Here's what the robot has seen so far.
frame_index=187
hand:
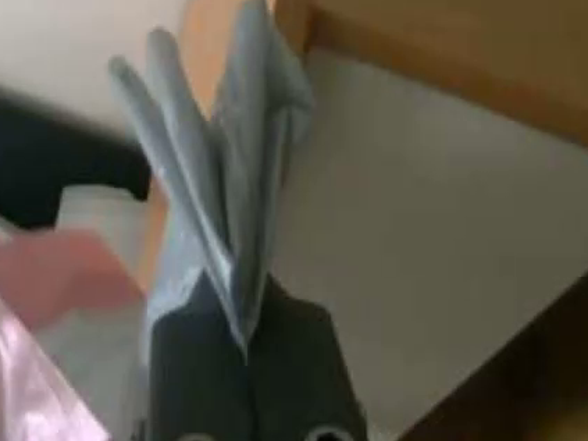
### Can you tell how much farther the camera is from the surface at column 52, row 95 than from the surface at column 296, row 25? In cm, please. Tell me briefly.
It's 49 cm deeper.

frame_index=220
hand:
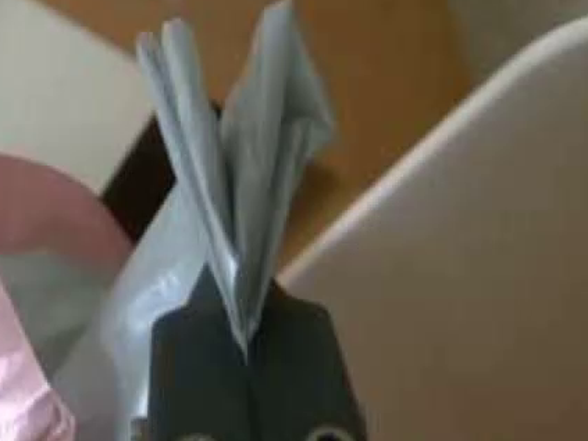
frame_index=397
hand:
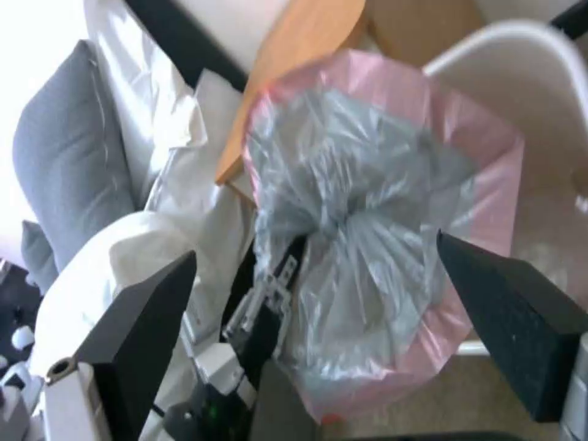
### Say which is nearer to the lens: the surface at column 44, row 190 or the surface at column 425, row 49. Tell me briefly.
The surface at column 425, row 49 is the nearer one.

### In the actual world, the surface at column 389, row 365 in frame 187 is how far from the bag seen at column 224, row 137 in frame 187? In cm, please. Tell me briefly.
It's about 27 cm.

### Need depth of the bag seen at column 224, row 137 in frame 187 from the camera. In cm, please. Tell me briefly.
Estimated at 12 cm.

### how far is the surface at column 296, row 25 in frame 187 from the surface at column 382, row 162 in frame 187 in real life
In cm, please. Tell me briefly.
7 cm or so.

